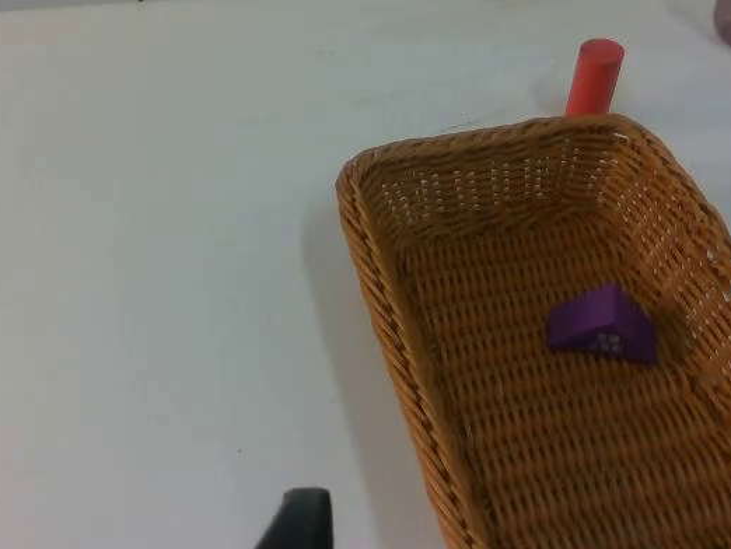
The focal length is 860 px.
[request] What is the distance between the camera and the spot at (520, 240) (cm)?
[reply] 55.6
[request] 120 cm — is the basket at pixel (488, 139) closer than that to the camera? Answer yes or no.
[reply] yes
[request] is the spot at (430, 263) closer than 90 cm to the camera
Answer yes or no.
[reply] yes
